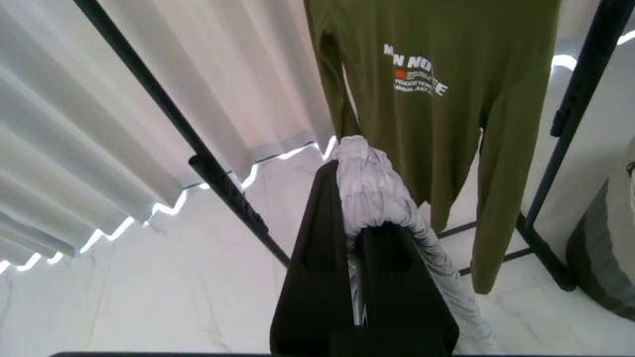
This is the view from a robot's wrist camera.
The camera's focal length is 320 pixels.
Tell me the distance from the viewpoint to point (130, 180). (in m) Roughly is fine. 1.43
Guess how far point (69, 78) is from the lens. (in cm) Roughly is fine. 109
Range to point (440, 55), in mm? 418
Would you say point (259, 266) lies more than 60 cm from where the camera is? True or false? true
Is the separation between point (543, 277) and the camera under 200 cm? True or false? true
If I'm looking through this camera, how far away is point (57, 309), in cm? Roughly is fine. 140
